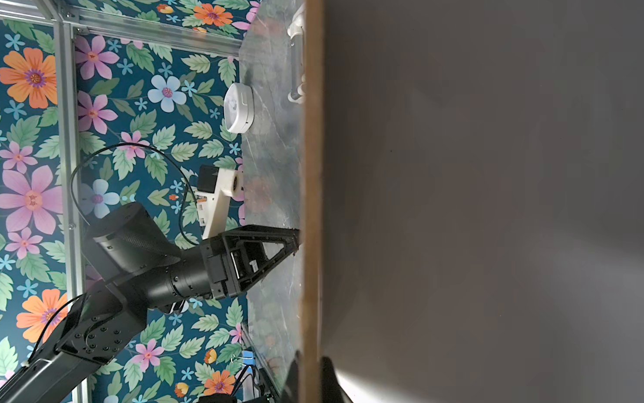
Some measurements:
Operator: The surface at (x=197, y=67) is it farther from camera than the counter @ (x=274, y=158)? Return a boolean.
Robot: true
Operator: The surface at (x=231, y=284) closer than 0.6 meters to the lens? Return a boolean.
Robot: true
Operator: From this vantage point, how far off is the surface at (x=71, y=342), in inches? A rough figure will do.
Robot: 12 inches, roughly.
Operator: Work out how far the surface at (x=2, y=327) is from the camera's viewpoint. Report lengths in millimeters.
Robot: 609 millimeters, roughly.
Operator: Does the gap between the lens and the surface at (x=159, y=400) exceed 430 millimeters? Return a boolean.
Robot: true
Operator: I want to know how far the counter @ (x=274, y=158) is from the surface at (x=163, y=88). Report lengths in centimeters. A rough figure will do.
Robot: Straight line: 44 centimeters.
